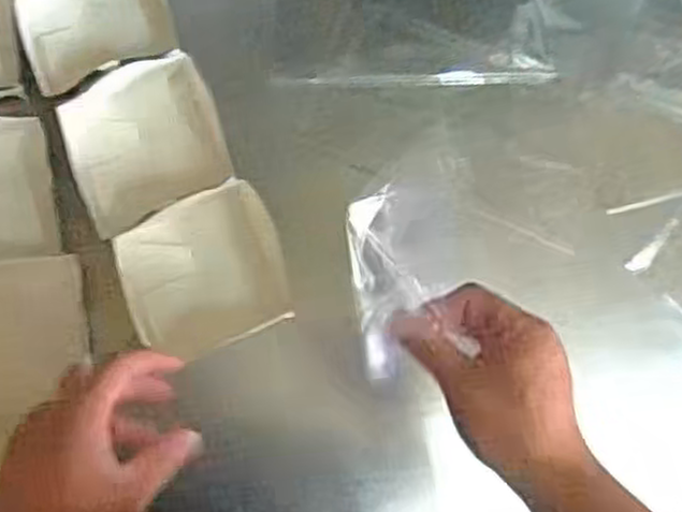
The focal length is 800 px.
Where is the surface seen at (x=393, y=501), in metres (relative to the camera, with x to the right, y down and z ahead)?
(0.040, 0.216, 0.743)

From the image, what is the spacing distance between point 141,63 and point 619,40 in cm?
43.4

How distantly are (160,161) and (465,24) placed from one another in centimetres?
31.6

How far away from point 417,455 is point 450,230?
0.693 feet

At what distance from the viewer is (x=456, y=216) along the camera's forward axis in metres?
0.69

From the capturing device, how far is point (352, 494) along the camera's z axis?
730 mm

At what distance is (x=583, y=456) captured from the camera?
1.653 ft

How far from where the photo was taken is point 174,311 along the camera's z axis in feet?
2.18

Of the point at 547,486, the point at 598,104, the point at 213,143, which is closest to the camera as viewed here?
the point at 547,486

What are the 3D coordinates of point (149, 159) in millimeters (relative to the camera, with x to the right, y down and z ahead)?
(-164, -82, 661)

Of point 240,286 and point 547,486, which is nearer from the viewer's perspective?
point 547,486

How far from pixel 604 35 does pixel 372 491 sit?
459 mm

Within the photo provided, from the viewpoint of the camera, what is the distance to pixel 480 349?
523 millimetres

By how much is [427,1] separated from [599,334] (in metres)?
0.33

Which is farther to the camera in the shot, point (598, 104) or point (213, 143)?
point (598, 104)

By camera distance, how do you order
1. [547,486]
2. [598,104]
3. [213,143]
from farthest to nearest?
[598,104] > [213,143] > [547,486]

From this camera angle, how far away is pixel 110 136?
65.0 cm

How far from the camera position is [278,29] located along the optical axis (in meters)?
0.74

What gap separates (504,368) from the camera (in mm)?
518

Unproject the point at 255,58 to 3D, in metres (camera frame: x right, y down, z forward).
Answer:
(-0.081, -0.183, 0.730)

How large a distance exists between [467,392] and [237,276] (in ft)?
0.80

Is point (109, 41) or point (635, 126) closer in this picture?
point (109, 41)

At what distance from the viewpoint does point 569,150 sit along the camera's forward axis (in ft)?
2.50
